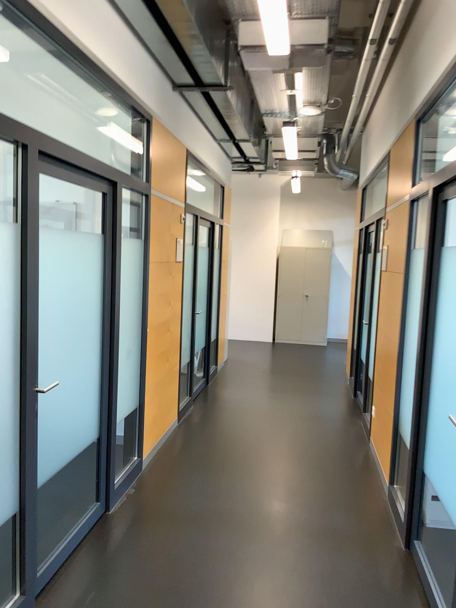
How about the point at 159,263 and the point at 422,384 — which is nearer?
the point at 422,384

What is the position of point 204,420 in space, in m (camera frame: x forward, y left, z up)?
(5.00, 0.23, -1.22)

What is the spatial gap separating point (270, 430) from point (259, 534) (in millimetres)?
1821

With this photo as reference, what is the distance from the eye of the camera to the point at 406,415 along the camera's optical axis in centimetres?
290

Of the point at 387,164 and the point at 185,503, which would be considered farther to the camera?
the point at 387,164

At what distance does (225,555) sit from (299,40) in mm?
3140

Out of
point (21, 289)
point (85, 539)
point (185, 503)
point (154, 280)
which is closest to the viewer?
point (21, 289)

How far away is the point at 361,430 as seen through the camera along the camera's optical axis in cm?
485

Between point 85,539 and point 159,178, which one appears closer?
point 85,539

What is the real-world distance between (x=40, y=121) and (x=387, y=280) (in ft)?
9.77

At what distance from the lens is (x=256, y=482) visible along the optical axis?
144 inches

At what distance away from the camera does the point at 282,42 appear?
296cm

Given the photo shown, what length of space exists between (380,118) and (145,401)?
3.22 meters

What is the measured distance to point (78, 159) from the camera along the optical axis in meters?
2.55

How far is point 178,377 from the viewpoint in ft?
16.0

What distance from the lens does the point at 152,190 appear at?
13.3 ft

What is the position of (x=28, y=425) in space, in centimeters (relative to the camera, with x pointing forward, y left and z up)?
(212, 83, -54)

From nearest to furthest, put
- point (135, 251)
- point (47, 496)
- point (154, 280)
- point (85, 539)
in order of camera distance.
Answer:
point (85, 539) < point (47, 496) < point (135, 251) < point (154, 280)

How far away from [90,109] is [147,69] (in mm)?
933

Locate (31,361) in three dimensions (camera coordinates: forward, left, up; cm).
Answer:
(217, 84, -27)

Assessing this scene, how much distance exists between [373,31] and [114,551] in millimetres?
4131

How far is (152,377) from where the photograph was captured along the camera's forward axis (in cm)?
413

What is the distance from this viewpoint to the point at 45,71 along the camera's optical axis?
13.3 feet
